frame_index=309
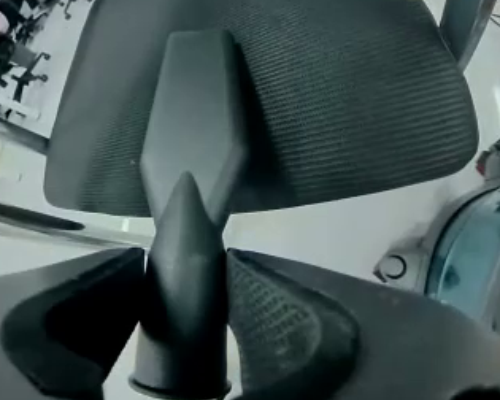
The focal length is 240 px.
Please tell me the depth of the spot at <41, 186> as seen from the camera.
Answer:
1160 mm, roughly.
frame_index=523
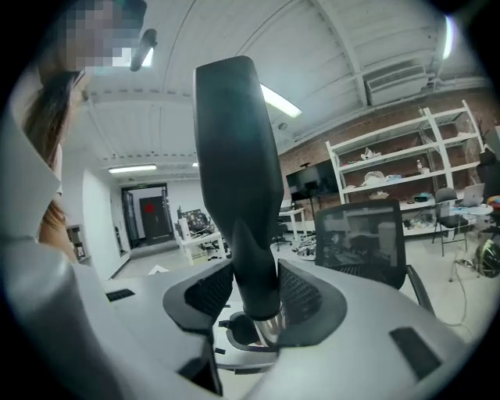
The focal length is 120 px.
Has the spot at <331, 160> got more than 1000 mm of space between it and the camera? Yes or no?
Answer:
yes
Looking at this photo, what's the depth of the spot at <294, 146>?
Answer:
Around 3225 mm.
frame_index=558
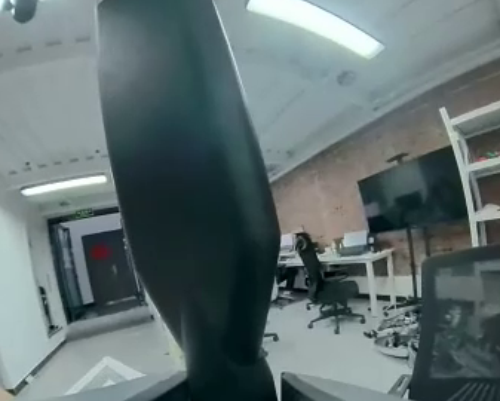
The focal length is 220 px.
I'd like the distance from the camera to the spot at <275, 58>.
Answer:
Roughly 2358 mm from the viewpoint.
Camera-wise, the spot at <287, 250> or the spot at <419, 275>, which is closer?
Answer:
Going with the spot at <419, 275>.
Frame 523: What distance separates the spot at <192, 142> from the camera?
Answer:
It's roughly 2682 mm from the lens.
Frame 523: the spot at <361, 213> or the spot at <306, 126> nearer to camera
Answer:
The closer one is the spot at <361, 213>.
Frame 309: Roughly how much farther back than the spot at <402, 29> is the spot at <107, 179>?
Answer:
Estimated 90 mm.
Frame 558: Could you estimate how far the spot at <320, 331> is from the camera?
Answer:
2303 mm or so.
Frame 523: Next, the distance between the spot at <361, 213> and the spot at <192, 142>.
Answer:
The distance is about 3471 mm.
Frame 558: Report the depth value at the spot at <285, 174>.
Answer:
Its depth is about 5024 mm.
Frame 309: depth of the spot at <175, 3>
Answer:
Looks like 214 mm.
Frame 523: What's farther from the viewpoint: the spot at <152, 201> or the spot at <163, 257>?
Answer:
My answer is the spot at <152, 201>.
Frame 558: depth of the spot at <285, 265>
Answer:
Roughly 4029 mm.
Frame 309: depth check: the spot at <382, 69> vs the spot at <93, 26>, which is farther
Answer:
The spot at <93, 26> lies farther out.
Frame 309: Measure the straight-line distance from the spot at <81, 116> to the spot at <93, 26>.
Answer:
200 mm or so.
